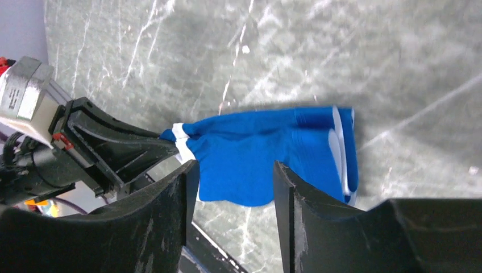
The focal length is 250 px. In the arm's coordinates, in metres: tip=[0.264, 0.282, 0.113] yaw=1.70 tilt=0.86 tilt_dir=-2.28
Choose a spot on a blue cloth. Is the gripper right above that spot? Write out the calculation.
Blue cloth: at (236, 142)
Spot straight below the gripper: (295, 137)
Offset right in the image ≈ -0.069 m
Offset up in the image ≈ -0.018 m
Image right, in the arm's axes = (cos(yaw), sin(yaw)) = (cos(1.70), sin(1.70)) = (-0.129, 0.992)
Image up, in the arm's axes = (-sin(yaw), cos(yaw)) = (-0.992, -0.129)
Move = offset right · image right + offset up · image up = -0.069 · (-0.129, 0.992) + (-0.018) · (-0.992, -0.129) = (0.027, -0.066) m
Target = tip + move = (0.264, 0.282) + (0.027, -0.066) = (0.291, 0.216) m
Length of the move = √(0.027² + (-0.066)²) = 0.071 m
Lined up (within 0.02 m)? 0.071 ≥ 0.02, so no
